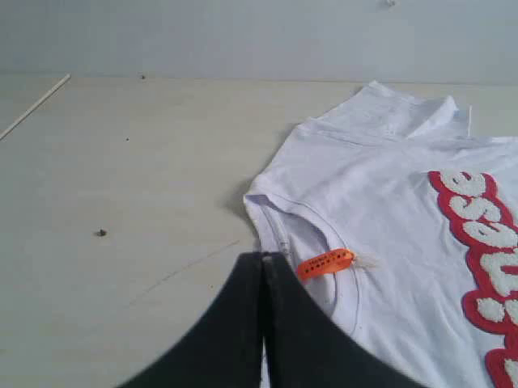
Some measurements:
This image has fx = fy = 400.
How far in the gripper's pointing direction does the orange tag near 325,263 lie beyond the fingertips? In m, please. No need to be exact.
=> About 0.18 m.
How far should the hand move laterally to line up with the orange tag near 325,263? In m, please. No need to be exact.
=> Roughly 0.05 m right.
